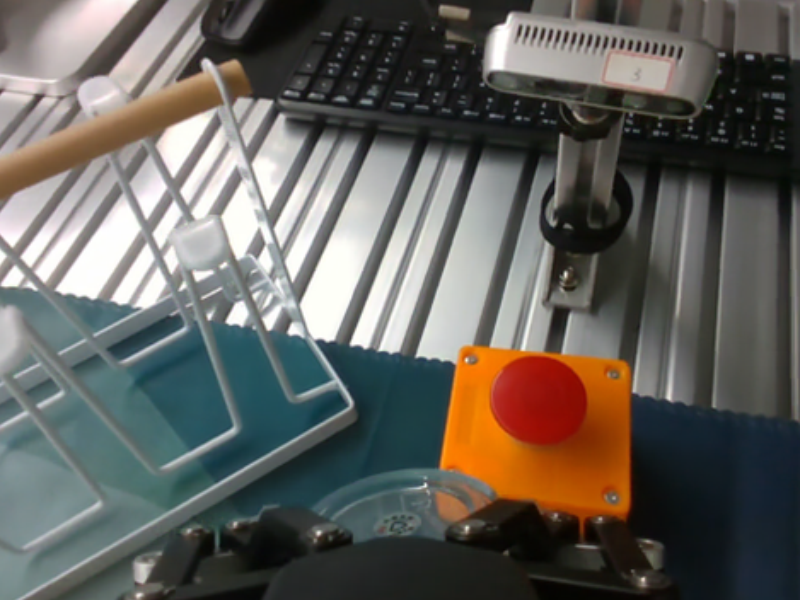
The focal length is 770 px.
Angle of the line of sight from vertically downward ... 38°
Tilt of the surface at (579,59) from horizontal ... 36°
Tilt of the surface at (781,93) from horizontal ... 6°
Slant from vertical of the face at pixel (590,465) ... 88°
